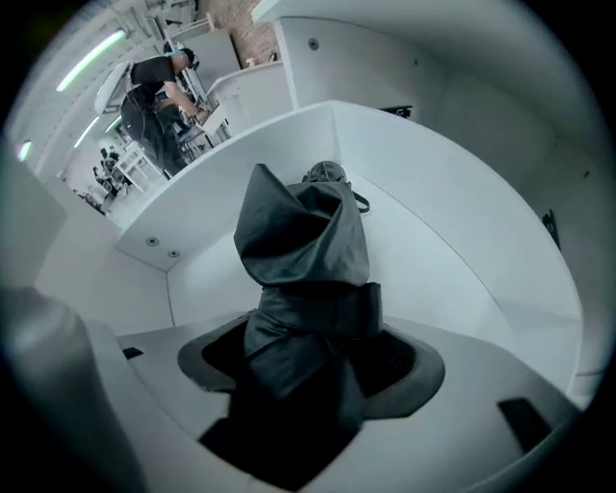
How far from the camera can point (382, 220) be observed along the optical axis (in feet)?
1.170

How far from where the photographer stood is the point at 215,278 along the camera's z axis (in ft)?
1.128

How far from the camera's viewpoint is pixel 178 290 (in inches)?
13.46

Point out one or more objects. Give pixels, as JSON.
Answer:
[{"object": "open white drawer", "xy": [452, 222]}, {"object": "folded dark umbrella", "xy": [308, 260]}]

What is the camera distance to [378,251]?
31.5 centimetres

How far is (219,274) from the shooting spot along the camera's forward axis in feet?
1.140

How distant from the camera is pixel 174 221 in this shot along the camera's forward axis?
12.77 inches
